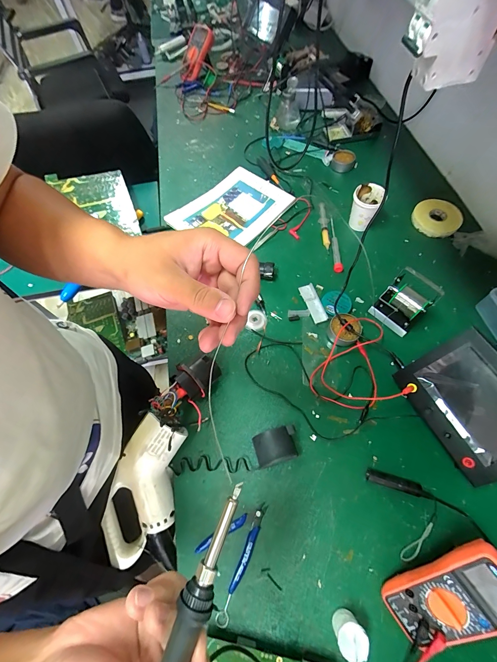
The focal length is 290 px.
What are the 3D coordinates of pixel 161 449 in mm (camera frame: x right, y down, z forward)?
(-141, 193, 470)

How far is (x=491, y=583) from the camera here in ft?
1.139

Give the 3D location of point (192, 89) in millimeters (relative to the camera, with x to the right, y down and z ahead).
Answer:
(-225, -976, 1165)

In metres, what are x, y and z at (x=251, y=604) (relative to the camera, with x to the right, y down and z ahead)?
(0.005, 0.411, 0.433)

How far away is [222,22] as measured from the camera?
149.4 centimetres

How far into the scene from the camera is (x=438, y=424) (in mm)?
480

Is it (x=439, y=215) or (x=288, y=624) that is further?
(x=439, y=215)

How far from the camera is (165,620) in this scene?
182mm

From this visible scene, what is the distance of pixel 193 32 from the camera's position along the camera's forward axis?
117.3 centimetres

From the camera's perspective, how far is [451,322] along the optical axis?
625mm

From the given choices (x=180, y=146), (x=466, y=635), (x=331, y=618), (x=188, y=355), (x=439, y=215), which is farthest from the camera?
(x=180, y=146)

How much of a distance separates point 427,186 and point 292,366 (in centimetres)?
69.7

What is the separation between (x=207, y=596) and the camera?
17.7cm

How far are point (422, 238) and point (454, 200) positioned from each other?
16.1 centimetres

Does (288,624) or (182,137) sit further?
(182,137)

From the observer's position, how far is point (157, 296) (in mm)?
223

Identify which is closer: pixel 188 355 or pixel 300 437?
pixel 300 437

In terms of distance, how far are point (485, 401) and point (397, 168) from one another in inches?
29.87

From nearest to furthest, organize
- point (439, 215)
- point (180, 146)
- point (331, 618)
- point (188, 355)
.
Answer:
point (331, 618), point (188, 355), point (439, 215), point (180, 146)

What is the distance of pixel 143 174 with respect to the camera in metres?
1.181

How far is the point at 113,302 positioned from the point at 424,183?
128.2cm

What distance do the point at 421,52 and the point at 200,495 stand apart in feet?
2.080

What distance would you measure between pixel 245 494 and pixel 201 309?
40.3 cm
